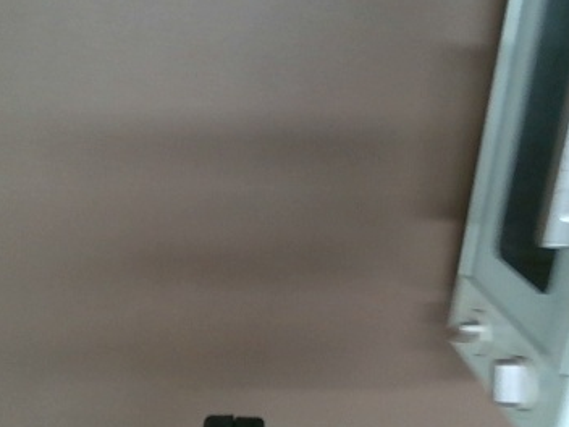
Can you see whether the point at (101, 395) or the point at (364, 7) is farther from the camera? Reply in plain English.

Of the point at (101, 395) and the point at (364, 7), the more remote from the camera is the point at (101, 395).

Find the real distance, not the image one, between the point at (2, 167) and the point at (485, 23). (Unit: inches) Reply in plain English.

Taking depth into account, the point at (2, 167) and the point at (485, 23) are 16.0 in apart.

Camera-to-point at (2, 167) range? (Unit: inches) Reply in plain English.

Measured from the camera, the point at (2, 167) is 19.5 in away.

Can you tell how far the point at (485, 23) is from the camera? (Unit: inches) Reply in plain English.

The point at (485, 23) has a depth from the camera of 20.0 in.

